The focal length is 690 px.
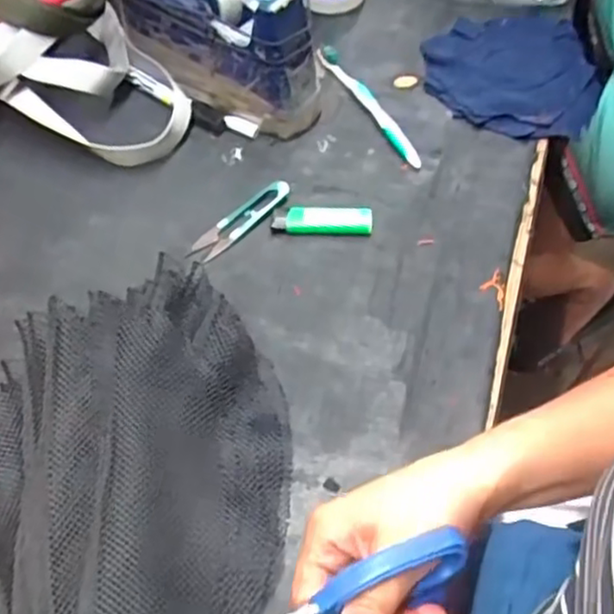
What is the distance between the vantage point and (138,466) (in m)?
0.422

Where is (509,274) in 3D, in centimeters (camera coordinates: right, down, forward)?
(15.6, -2.5, 52.9)

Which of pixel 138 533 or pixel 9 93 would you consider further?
pixel 9 93

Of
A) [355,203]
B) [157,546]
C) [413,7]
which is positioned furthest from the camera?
[413,7]

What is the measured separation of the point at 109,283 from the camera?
537mm

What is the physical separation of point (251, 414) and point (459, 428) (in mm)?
139

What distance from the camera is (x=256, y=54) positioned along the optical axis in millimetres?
563

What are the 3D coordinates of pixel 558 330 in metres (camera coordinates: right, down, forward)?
(0.457, 0.042, 1.250)

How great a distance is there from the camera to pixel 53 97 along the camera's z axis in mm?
609

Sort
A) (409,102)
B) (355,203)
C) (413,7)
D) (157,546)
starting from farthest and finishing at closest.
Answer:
(413,7) > (409,102) > (355,203) > (157,546)

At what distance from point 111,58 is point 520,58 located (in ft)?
1.322

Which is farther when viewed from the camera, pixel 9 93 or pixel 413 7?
pixel 413 7

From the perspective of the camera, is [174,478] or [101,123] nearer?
[174,478]

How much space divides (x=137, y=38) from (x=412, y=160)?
0.282m

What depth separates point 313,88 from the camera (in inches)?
24.07

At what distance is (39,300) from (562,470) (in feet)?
1.264

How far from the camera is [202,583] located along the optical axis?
395 millimetres

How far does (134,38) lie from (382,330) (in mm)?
370

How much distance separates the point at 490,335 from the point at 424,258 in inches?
3.17

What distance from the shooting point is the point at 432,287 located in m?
0.528

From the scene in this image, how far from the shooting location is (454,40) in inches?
27.03

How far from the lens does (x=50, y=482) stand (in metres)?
0.401

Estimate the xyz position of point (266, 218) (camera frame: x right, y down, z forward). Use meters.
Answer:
(-0.032, -0.072, 0.560)
